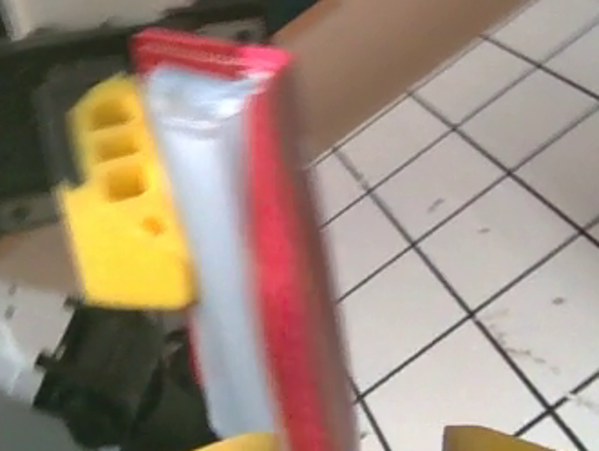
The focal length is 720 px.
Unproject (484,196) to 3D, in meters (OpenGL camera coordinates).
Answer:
(0.154, 0.024, -0.586)

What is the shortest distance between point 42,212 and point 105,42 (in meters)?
0.061

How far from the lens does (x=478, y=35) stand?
0.760 m

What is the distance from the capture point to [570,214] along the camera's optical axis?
20.46 inches

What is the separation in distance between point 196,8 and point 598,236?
1.205ft

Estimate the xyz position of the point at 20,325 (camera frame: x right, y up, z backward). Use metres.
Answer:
(-0.184, -0.066, -0.487)

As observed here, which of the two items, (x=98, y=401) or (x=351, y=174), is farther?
(x=351, y=174)

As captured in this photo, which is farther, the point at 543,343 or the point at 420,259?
the point at 420,259

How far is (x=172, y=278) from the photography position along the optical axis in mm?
166

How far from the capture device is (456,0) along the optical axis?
2.622 ft

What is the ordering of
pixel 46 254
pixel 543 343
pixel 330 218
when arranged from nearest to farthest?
pixel 543 343, pixel 330 218, pixel 46 254

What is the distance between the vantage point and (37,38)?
20.5 centimetres

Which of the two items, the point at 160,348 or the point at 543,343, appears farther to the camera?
the point at 160,348

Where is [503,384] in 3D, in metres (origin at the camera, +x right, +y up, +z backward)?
(0.133, -0.103, -0.458)

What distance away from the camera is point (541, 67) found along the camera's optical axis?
0.656 m

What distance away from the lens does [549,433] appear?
1.374ft

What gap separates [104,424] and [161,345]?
0.229 feet

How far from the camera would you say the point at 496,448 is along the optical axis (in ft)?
0.267

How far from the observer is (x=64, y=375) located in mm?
480

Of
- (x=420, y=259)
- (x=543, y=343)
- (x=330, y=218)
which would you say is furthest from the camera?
(x=330, y=218)

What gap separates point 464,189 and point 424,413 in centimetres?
21.0

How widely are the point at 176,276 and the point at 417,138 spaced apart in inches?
21.76

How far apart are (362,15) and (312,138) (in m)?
0.150
